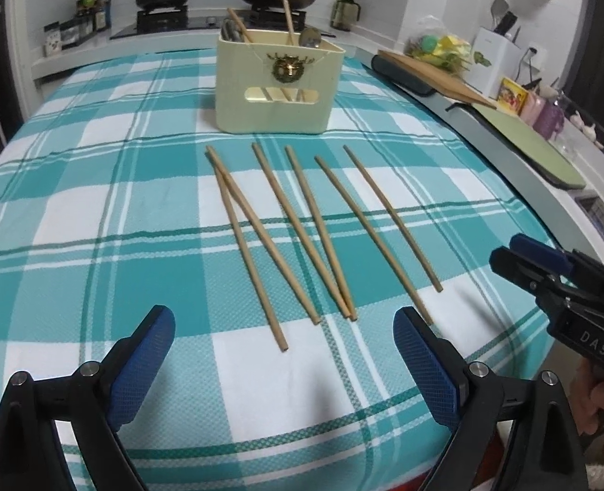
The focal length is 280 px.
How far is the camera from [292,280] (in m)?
0.216

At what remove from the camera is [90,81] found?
0.433 metres

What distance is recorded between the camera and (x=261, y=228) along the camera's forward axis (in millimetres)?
242

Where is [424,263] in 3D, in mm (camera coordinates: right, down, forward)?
(116, 18, 254)

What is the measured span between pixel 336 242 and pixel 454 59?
3.060 feet

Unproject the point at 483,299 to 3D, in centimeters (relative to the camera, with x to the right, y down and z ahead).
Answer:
(18.0, 5.5, 23.9)

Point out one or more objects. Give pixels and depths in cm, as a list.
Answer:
- cream utensil holder (278,86): 30.7 cm

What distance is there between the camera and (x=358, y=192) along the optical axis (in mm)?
309

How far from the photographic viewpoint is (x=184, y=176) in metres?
0.274

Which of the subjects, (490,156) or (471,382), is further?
(490,156)

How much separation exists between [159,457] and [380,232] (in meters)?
0.261

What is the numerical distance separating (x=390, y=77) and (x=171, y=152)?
2.006 ft

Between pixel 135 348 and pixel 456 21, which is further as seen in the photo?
pixel 456 21

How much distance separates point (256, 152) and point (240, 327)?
0.209 metres

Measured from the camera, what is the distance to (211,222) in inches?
9.49

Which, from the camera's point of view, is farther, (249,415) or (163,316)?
(249,415)

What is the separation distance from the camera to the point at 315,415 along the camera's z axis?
0.500 ft

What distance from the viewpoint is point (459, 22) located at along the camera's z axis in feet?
2.323
